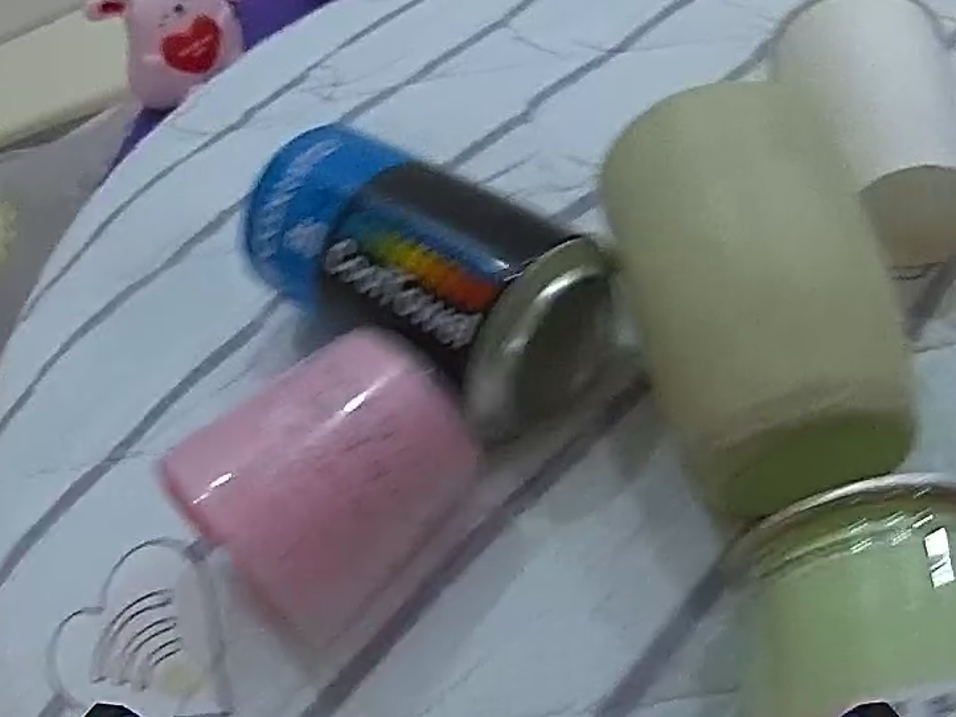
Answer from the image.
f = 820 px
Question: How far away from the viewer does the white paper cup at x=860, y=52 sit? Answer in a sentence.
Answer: The estimated depth of the white paper cup at x=860, y=52 from the camera is 8.9 inches.

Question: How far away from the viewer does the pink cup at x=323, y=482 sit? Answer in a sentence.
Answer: The estimated depth of the pink cup at x=323, y=482 from the camera is 7.5 inches.

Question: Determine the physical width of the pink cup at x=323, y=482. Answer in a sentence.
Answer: The span of the pink cup at x=323, y=482 from edge to edge is 2.6 inches.

